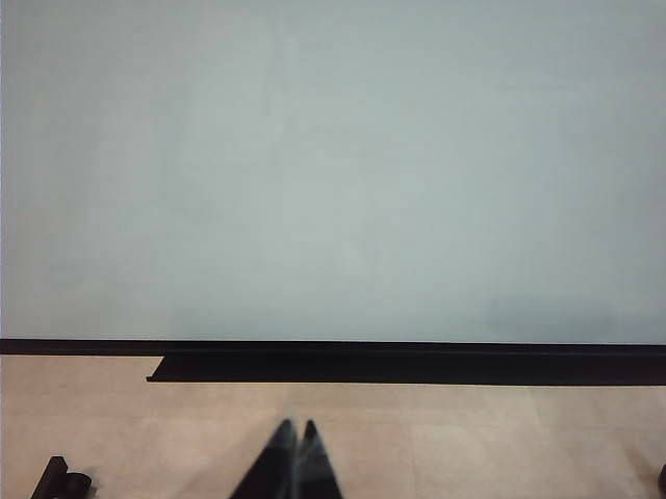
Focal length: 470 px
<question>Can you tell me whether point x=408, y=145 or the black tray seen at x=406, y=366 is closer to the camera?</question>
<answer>Point x=408, y=145 is closer.</answer>
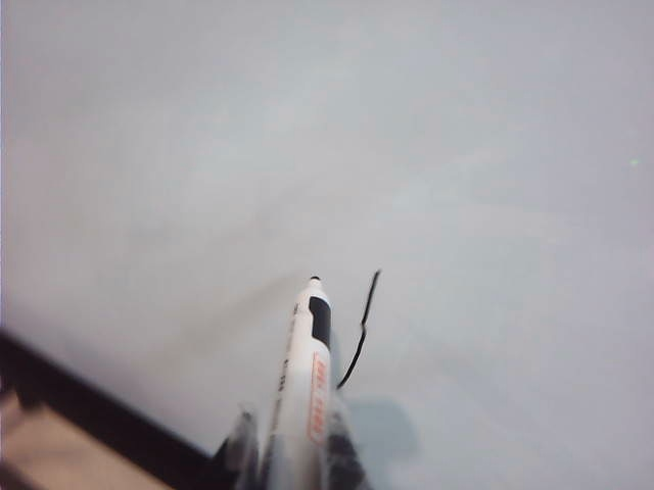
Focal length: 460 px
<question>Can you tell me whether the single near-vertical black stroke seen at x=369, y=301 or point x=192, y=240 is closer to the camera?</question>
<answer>The single near-vertical black stroke seen at x=369, y=301 is closer.</answer>
